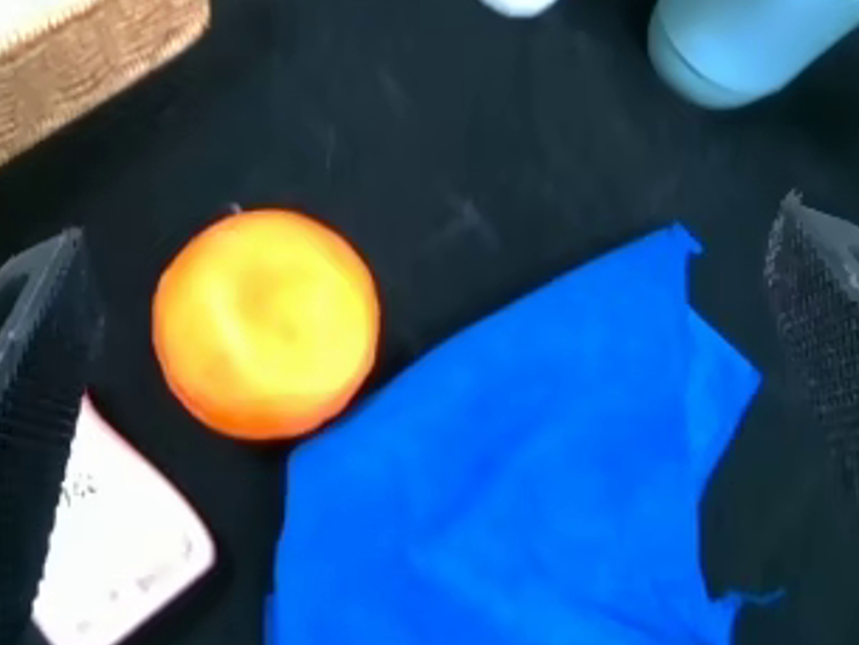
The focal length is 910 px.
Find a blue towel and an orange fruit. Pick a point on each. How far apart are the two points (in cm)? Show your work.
Blue towel: at (502, 629), depth ≈ 27.9 cm
Orange fruit: at (266, 291), depth ≈ 28.2 cm
Difference across the image ≈ 12.7 cm
Depth difference = 28.2 − 27.9 = 0.3 cm
Total distance = √(difference across the image² + depth difference²) = √(12.7² + 0.3²) = 12.7 cm
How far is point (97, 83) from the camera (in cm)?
33.6
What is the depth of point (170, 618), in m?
0.284
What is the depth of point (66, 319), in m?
0.113
